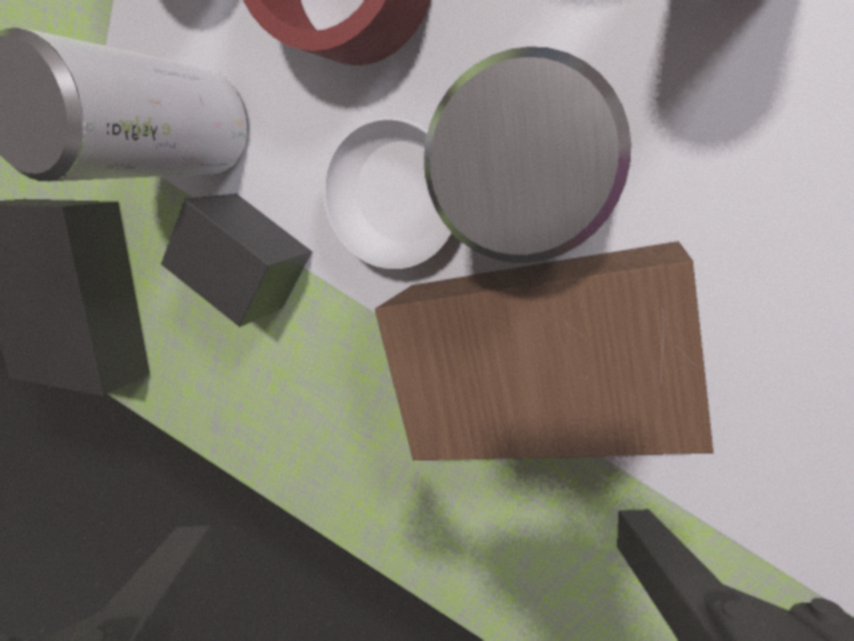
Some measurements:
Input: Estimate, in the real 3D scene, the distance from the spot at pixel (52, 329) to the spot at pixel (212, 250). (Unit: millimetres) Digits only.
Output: 176
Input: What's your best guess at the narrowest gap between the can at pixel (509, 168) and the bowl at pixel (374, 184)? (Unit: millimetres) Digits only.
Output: 10
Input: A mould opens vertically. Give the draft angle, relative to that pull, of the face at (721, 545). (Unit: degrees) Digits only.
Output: 90
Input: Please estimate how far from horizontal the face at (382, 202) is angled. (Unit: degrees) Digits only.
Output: 0
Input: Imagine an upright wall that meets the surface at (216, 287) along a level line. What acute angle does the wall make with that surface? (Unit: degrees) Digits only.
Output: 90
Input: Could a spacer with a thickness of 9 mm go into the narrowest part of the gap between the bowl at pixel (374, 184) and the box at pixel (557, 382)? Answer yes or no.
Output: Yes.
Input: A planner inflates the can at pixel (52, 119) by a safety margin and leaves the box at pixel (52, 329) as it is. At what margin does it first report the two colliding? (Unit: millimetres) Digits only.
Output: 74
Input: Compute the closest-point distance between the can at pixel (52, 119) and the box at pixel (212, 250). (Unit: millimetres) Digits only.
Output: 15
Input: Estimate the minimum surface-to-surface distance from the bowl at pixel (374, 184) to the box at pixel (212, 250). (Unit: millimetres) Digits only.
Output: 36
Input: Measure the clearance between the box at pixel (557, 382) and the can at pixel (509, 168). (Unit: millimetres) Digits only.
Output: 18
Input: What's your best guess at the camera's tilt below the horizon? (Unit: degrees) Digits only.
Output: 64
